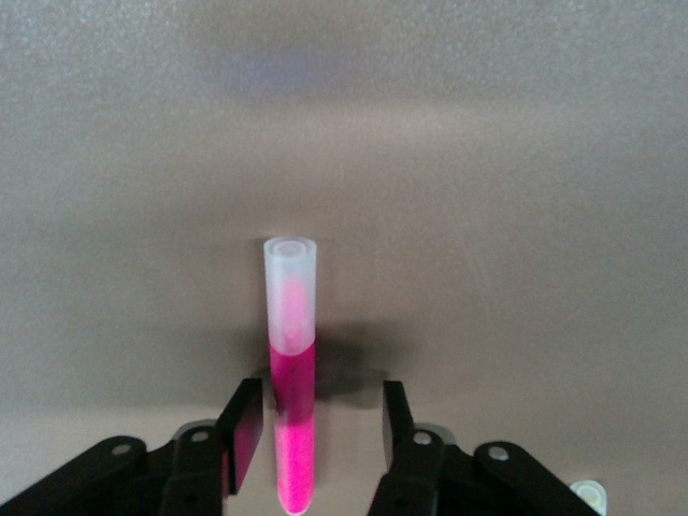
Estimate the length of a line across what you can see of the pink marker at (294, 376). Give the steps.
Actual size ≈ 1.6 cm
Edges: (271, 376), (315, 376)
Size in pixels = 315 − 271 = 44 px
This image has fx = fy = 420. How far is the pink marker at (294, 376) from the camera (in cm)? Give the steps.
Distance = focal length × actual size / size in pixels = 420 × 1.6 / 44 = 15.3 cm
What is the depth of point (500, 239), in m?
0.132
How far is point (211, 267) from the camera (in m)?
0.134
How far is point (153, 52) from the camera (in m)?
0.102
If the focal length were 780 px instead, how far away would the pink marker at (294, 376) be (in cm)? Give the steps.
Distance = focal length × actual size / size in pixels = 780 × 1.6 / 44 = 28.4 cm
